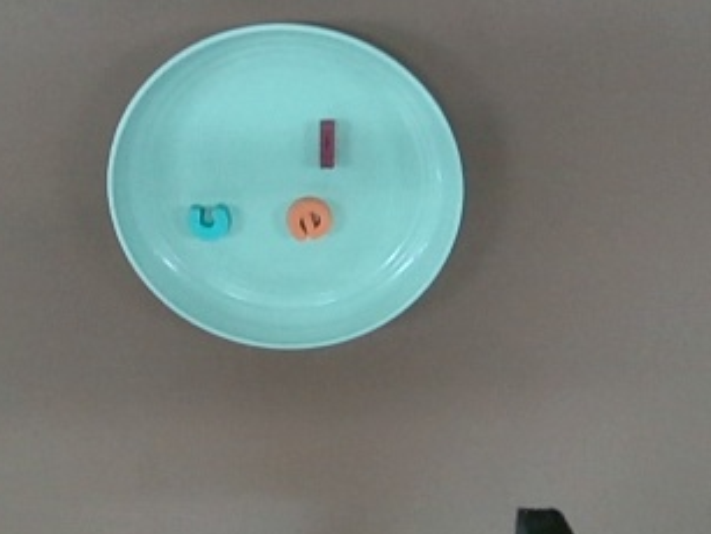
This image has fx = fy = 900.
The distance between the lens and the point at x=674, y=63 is 49.2 cm.
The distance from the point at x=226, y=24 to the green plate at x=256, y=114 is 5.3 cm.
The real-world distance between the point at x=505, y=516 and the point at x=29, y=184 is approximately 38.6 cm.
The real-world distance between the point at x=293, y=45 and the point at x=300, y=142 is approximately 5.8 cm.
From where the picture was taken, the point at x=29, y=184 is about 51.8 cm away.
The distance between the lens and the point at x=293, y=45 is 47.4 cm.
